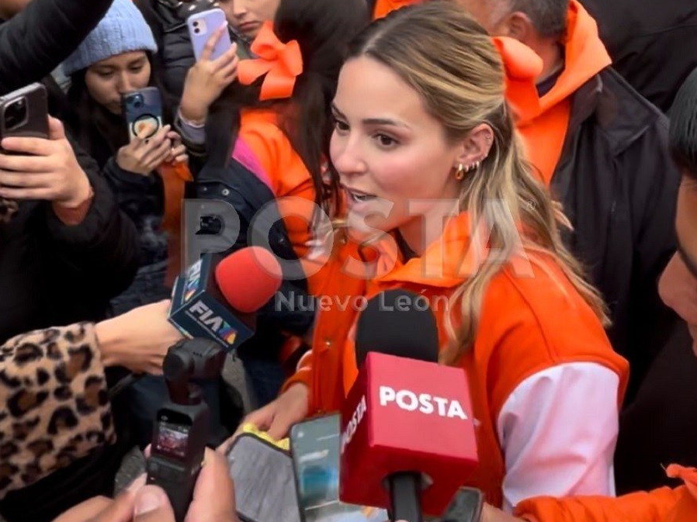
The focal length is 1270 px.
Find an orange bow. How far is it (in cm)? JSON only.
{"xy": [520, 76], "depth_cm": 215.6}
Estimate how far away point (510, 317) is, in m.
1.774
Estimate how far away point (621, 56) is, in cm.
302.2
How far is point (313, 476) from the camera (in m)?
1.584
